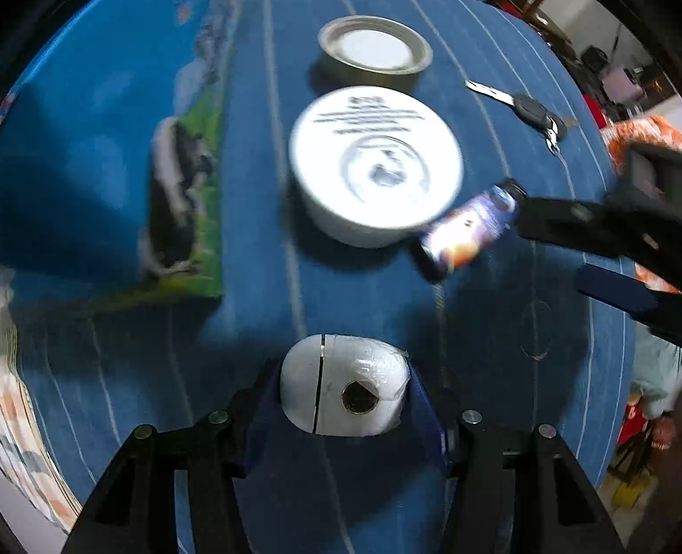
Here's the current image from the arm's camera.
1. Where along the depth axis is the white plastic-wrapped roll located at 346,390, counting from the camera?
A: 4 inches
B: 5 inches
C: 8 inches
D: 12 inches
A: 4 inches
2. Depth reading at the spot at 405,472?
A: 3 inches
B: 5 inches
B: 5 inches
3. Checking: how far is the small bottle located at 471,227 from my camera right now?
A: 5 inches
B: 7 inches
A: 5 inches
